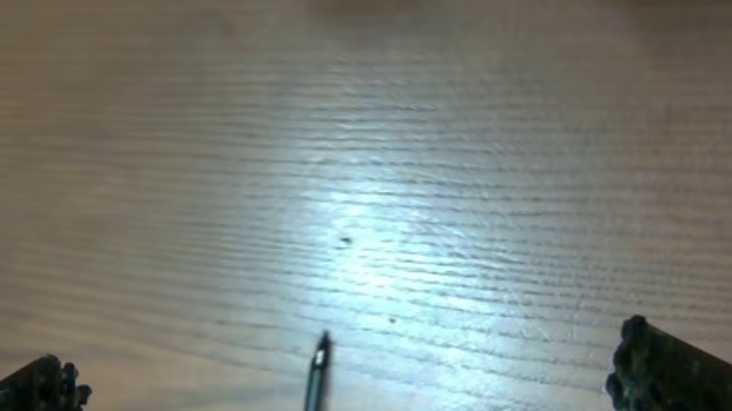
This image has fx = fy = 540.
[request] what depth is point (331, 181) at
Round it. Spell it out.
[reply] Nineteen centimetres
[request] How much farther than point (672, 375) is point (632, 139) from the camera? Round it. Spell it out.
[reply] Eight centimetres
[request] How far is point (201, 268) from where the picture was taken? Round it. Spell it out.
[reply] Twenty-one centimetres
